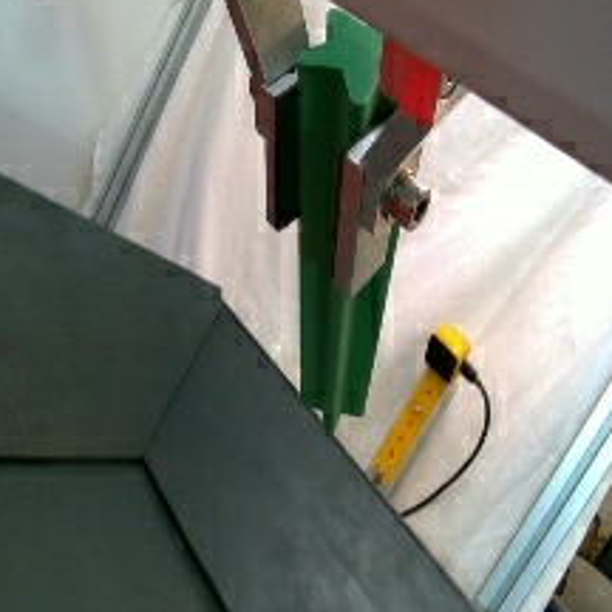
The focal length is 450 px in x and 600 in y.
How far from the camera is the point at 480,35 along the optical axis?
7.0cm

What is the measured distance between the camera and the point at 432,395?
581 millimetres

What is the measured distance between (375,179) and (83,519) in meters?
0.433

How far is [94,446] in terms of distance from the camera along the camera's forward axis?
487mm

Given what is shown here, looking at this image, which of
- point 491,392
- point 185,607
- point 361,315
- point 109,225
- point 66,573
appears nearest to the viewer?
point 361,315

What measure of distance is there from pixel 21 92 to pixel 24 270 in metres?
0.606

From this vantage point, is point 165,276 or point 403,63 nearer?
point 403,63

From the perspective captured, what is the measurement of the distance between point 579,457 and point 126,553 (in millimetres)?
508

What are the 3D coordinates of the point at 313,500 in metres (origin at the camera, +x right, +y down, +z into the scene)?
(0.008, 0.174, 0.524)

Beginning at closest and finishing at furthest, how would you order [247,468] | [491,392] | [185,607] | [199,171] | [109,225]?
[185,607] < [247,468] < [491,392] < [199,171] < [109,225]

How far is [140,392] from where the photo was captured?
1.799ft

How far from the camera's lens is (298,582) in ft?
1.538

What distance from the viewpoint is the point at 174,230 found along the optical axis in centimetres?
91.9

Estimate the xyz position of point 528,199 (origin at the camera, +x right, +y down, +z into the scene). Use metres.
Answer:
(0.319, -0.114, 0.646)

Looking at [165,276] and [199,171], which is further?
[199,171]

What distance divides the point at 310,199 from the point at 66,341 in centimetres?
43.0

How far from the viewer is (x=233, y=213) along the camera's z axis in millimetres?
867

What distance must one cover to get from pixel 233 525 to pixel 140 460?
140mm

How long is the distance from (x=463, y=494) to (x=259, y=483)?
267mm

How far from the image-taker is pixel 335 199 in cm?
12.8

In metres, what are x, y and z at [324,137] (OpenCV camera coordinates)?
(0.005, -0.034, 0.120)

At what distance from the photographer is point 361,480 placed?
54.5 centimetres

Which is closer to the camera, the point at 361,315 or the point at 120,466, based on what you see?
the point at 361,315
